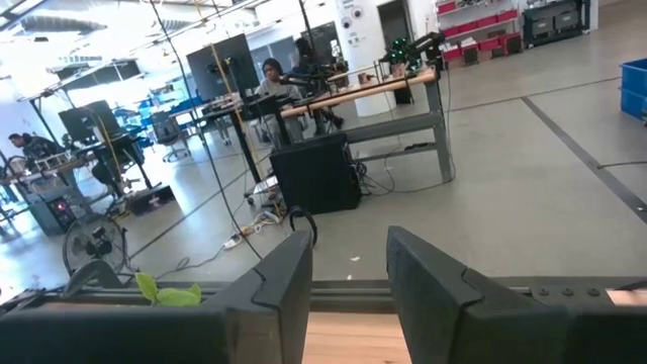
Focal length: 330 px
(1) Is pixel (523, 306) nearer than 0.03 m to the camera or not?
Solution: no
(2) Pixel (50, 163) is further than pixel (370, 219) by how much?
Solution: With pixel (370, 219) set to zero depth, pixel (50, 163) sits at 1.79 m.
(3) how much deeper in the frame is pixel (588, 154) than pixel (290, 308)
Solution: The depth of pixel (588, 154) exceeds that of pixel (290, 308) by 2.28 m.
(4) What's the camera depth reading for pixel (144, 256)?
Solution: The camera depth at pixel (144, 256) is 3.02 m.
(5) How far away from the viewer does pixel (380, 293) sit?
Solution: From the lens, pixel (380, 293) is about 0.41 m away.
